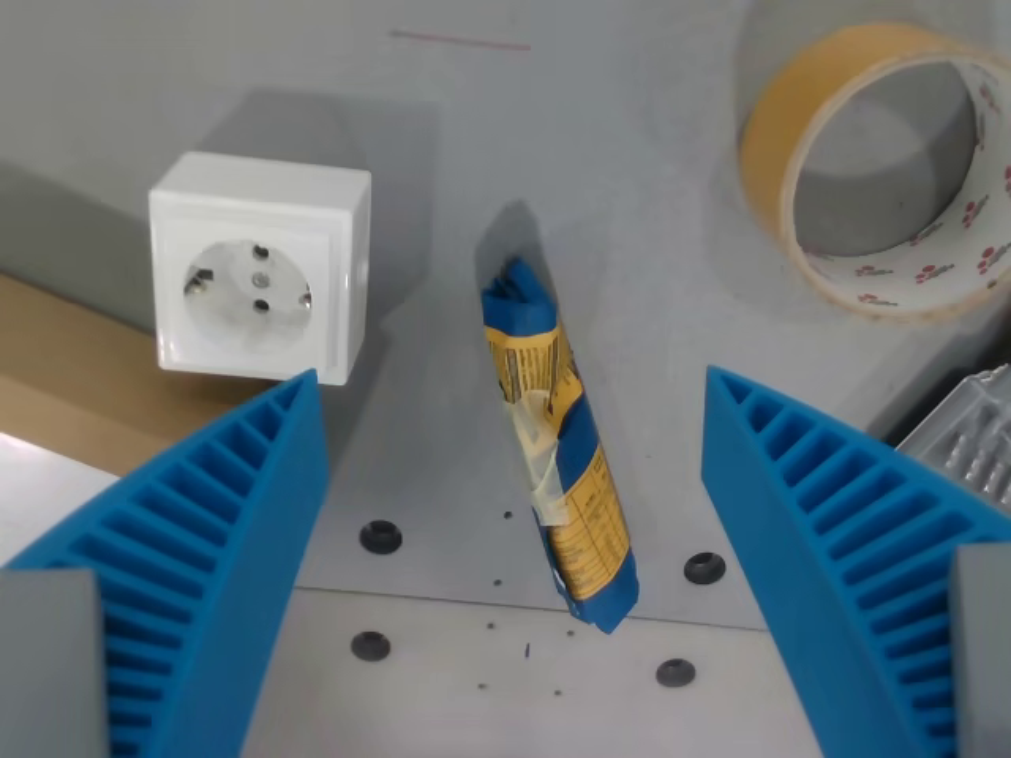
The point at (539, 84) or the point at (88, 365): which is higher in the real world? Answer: The point at (88, 365).
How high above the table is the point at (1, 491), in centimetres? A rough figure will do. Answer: 5 centimeters.
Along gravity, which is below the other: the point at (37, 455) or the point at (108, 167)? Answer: The point at (108, 167).
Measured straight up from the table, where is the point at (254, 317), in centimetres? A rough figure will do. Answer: 3 centimeters.
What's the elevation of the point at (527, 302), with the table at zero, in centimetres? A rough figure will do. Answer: 3 centimeters.
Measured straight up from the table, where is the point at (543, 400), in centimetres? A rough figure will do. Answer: 3 centimeters.
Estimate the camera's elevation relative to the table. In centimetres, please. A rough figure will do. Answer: 33 centimeters.
